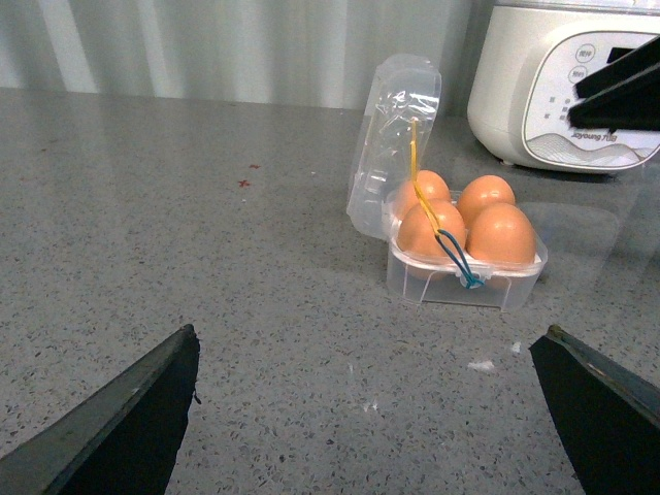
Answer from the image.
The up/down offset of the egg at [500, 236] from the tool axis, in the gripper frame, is 4.6 centimetres down.
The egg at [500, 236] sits 17.7 centimetres from the gripper's fingertips.
